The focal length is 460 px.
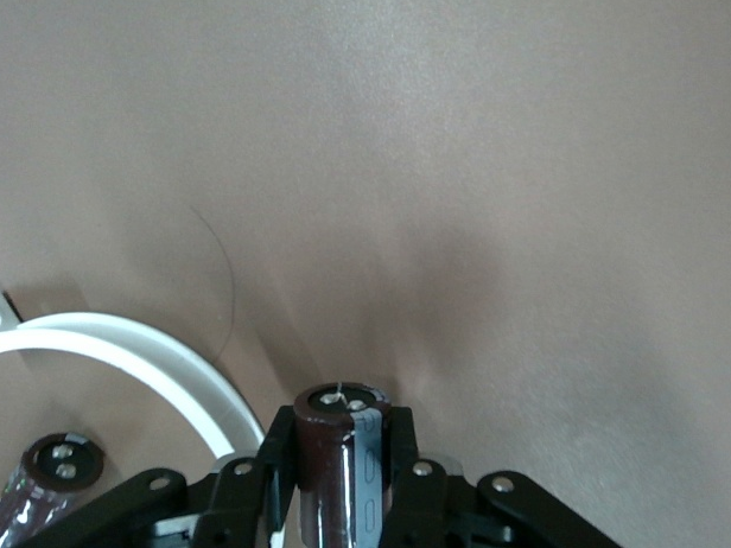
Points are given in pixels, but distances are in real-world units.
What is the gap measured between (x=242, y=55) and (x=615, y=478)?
0.662ft

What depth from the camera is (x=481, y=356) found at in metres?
0.164

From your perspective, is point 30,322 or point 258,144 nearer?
point 258,144

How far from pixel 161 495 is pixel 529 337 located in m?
0.122

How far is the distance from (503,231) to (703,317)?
7.1 centimetres

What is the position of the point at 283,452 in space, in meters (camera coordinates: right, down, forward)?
(-0.024, 0.051, 0.131)

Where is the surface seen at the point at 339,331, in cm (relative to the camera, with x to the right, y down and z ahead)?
(-0.9, 2.2, 17.2)

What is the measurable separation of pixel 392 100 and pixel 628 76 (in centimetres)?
7.5

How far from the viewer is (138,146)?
175 millimetres

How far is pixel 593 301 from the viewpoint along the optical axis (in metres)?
0.155

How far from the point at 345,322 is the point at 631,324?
0.099 metres

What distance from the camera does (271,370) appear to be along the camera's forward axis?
0.180m

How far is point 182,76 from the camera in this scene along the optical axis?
0.168 metres

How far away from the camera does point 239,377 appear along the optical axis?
0.183m

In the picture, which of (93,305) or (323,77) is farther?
(93,305)

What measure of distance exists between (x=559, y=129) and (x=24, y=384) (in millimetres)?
240

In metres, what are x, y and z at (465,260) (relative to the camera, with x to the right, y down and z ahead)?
(0.035, -0.005, 0.160)

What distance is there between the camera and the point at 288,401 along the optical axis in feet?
0.592

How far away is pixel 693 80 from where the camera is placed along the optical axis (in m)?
0.140

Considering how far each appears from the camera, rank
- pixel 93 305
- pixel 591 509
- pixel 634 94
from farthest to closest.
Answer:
pixel 93 305, pixel 591 509, pixel 634 94

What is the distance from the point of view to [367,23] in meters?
0.154

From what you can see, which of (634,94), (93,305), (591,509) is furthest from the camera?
(93,305)

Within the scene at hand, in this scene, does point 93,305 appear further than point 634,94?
Yes
